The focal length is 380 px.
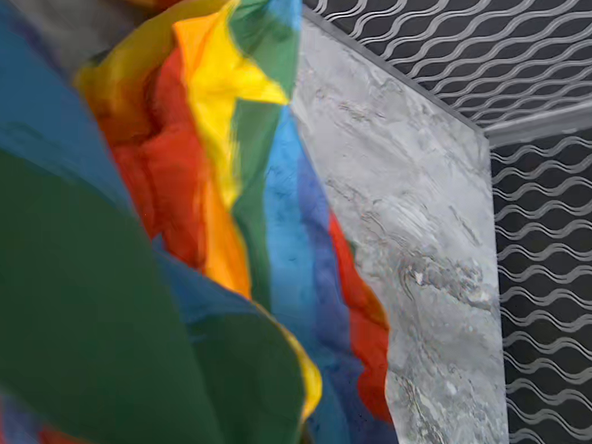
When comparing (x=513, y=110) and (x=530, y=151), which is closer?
(x=513, y=110)

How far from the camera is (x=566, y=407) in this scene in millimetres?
776

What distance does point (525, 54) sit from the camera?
0.642 m

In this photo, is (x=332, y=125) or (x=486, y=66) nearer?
(x=332, y=125)

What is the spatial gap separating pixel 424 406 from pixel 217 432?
1.989 feet

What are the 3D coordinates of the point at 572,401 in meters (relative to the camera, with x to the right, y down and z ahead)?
(0.496, 0.295, 0.769)

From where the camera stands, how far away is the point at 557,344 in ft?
2.610

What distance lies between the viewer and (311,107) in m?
0.503

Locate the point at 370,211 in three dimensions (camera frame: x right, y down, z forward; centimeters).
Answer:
(10.7, -1.9, 57.1)

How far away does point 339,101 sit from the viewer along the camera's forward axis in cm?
54.2

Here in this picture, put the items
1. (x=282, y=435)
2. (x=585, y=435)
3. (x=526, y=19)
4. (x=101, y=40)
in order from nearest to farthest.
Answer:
(x=282, y=435) → (x=101, y=40) → (x=526, y=19) → (x=585, y=435)

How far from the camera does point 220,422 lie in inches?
3.82

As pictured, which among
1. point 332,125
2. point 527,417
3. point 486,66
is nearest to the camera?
point 332,125

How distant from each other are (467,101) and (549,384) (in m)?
0.531

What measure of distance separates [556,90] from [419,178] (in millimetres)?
339

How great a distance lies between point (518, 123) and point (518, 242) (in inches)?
9.70

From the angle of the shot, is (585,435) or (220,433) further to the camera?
(585,435)

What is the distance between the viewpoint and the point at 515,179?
897 millimetres

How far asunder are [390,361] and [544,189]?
1.778 ft

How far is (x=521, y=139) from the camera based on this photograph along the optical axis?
888 mm

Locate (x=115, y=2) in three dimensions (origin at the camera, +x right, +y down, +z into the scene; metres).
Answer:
(-0.172, -0.195, 0.331)

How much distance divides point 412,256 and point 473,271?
8.25 inches

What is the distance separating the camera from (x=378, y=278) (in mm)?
572
